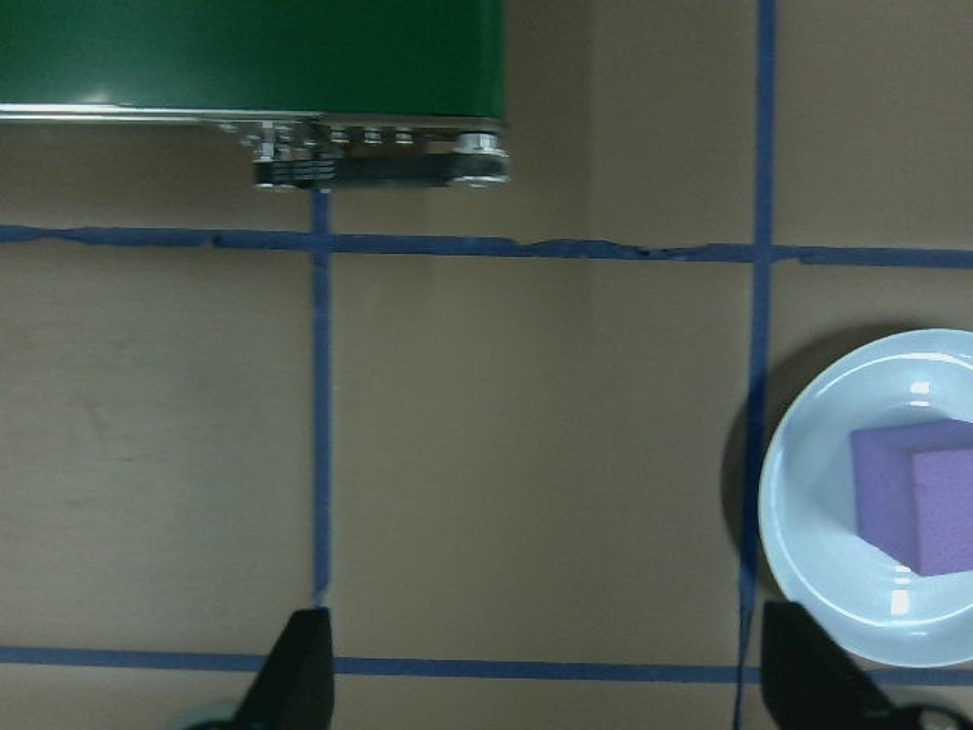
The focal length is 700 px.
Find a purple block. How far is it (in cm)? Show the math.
Pixel: (914, 470)
Edges: (910, 425), (922, 574)
Span in the image = √((922 − 910)² + (574 − 425)²) = 149 px
Physical span ≈ 8.1 cm
Distance = focal length × physical span / span in the image = 700 × 8.1 / 149 = 38.1 cm
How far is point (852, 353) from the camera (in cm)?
39.0
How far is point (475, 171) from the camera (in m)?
0.337
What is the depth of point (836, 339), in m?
0.400
